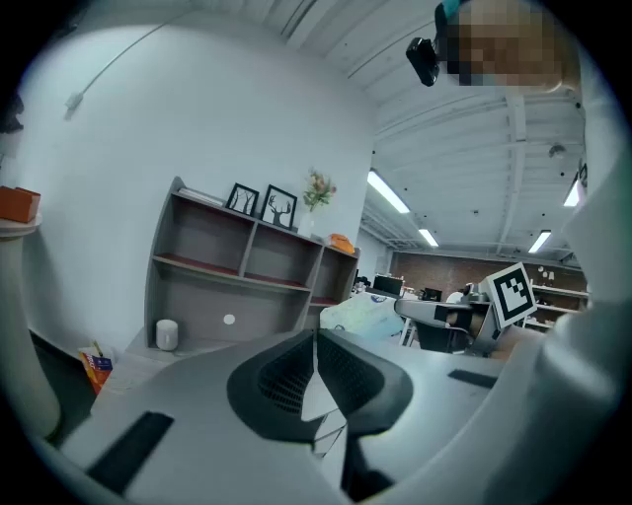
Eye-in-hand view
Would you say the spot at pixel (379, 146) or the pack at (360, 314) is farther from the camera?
spot at pixel (379, 146)
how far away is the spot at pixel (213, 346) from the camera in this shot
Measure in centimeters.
51.7
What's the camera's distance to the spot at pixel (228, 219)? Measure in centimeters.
56.3
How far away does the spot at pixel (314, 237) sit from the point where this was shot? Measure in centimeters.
80.4
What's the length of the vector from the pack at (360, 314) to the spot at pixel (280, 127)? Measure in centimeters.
92.9
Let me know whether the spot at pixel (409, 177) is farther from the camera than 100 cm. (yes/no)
yes
